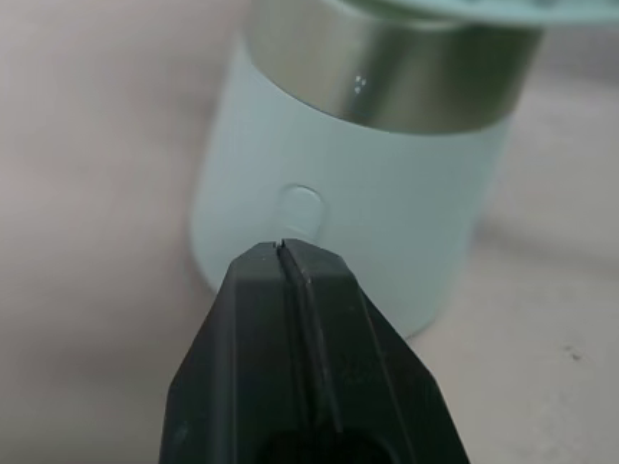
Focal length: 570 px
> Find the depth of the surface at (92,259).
0.151m.
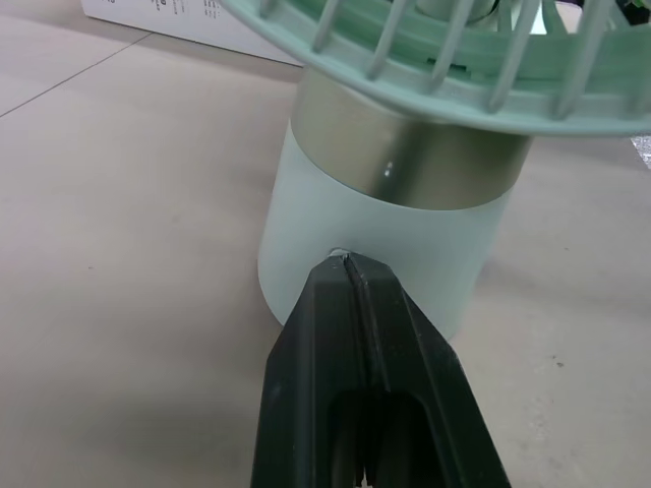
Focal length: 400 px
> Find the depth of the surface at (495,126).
0.065m.
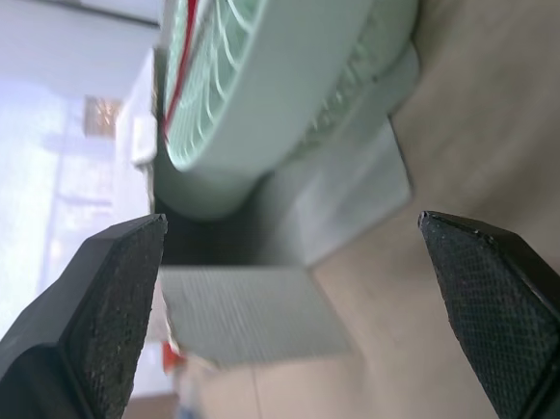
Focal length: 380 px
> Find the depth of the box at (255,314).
0.169m.
